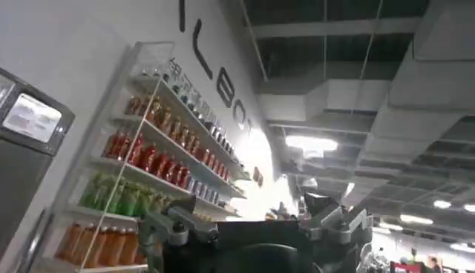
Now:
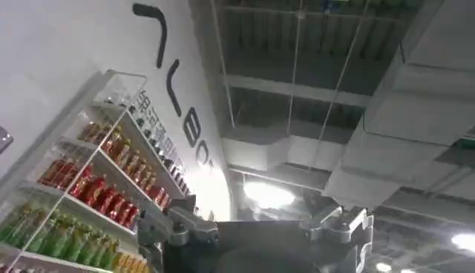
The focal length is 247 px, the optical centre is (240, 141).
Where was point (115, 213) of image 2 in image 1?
[170, 176]
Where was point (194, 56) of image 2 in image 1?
[215, 13]
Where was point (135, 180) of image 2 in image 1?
[182, 145]
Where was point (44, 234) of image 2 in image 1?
[117, 198]
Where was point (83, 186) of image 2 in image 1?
[138, 155]
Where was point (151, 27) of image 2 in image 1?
out of view
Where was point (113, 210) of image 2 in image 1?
[168, 173]
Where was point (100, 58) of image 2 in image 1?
[127, 32]
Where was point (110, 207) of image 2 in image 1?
[164, 171]
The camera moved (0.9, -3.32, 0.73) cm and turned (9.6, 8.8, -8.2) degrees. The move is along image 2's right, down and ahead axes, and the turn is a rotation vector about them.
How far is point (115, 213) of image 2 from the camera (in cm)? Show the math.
Match in image 1: (170, 176)
Lens distortion: small
Without the rotation = (170, 176) rotated by (-9.6, -8.8, 8.2) degrees = (115, 209)
Parallax in y = 209 - 213 = -4 px, too small to triangulate
Depth ~ 175.5 cm
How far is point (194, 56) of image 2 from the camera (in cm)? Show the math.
Match in image 1: (215, 13)
Lens distortion: small
Without the rotation = (215, 13) rotated by (-9.6, -8.8, 8.2) degrees = (194, 55)
Parallax in y = 55 - 56 = -1 px, too small to triangulate
Depth ~ 311.1 cm
